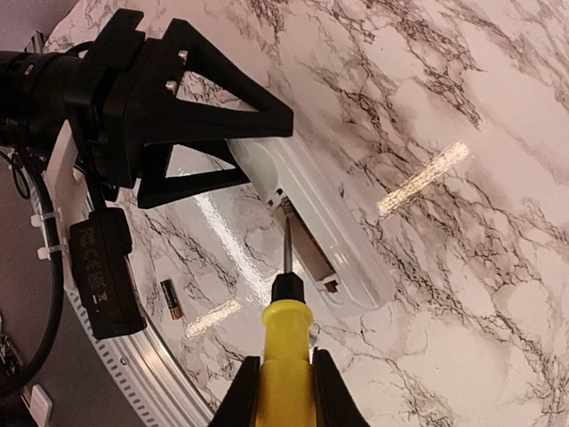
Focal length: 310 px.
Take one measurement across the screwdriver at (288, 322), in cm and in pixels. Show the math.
True size ≈ 1.7 cm
Edge pixels: (263, 322), (311, 322)
Size in the image = 311 - 263 = 48 px
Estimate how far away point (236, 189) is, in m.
0.280
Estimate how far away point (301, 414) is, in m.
0.069
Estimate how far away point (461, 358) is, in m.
0.223
